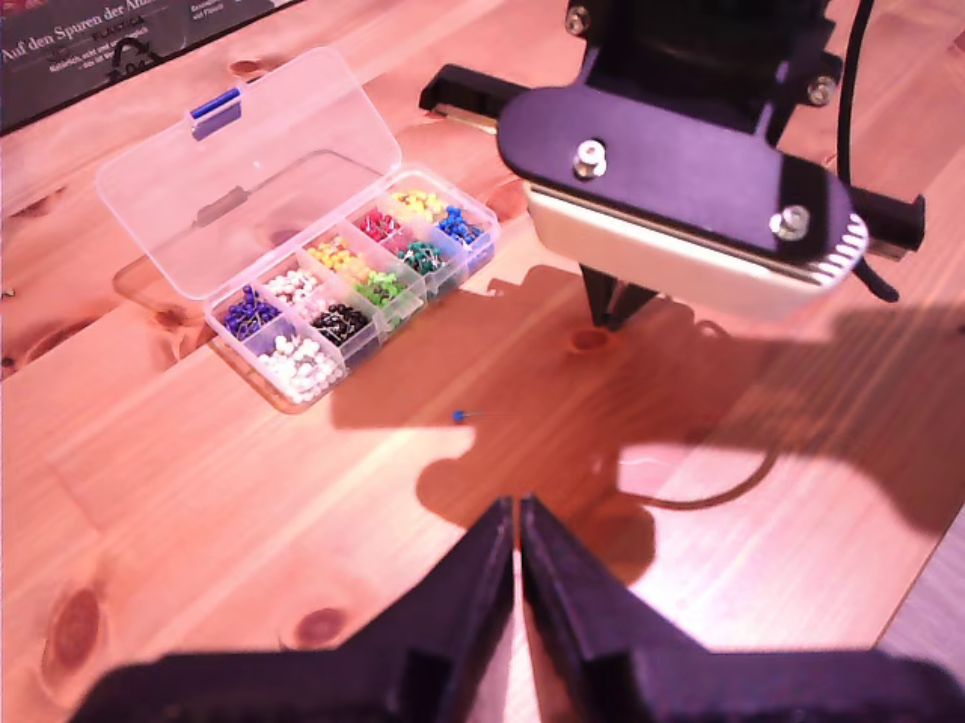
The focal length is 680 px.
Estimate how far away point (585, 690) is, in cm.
7.4
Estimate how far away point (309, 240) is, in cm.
31.9
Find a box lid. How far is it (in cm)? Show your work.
Location: (266, 158)
Endpoints: (138, 242), (368, 100)
Size in pixels = √((368 - 138)² + (242 - 100)²) = 270 px
True size ≈ 13.1 cm
Depth = focal length × true size / size in pixels = 680 × 13.1 / 270 = 33.0 cm
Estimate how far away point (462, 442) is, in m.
0.275
